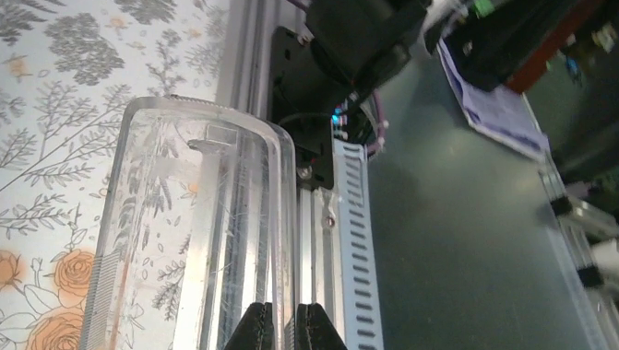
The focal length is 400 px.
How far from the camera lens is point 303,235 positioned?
336 millimetres

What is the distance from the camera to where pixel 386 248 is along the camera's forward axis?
1.275 ft

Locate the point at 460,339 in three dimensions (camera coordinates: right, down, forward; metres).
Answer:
(0.143, 0.156, 0.387)

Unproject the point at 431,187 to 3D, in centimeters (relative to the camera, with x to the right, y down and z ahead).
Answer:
(14.3, 1.5, 48.4)

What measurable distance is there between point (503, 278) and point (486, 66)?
1.268 feet

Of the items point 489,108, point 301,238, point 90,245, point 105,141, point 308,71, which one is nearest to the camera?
point 90,245

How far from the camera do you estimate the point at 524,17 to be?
645 millimetres

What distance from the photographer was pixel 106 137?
27.8 cm

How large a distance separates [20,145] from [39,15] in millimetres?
120

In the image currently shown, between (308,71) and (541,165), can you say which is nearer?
(308,71)

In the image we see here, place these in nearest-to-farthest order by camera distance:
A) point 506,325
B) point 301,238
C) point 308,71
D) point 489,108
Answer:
point 301,238, point 308,71, point 506,325, point 489,108

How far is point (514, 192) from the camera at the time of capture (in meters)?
0.602

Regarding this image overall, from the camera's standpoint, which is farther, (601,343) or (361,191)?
(601,343)

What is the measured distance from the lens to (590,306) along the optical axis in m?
0.569

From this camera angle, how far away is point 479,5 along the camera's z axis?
2.324 ft

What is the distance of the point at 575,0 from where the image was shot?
63.3 cm

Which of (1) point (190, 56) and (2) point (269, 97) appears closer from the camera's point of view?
(1) point (190, 56)

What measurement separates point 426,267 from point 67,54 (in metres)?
0.374

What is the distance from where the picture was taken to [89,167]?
0.856 ft

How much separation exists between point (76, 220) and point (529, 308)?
484 mm

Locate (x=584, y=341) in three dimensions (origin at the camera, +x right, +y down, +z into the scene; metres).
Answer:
(0.339, 0.206, 0.514)

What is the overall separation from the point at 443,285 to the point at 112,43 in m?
0.382

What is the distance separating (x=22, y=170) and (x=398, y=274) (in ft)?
1.031
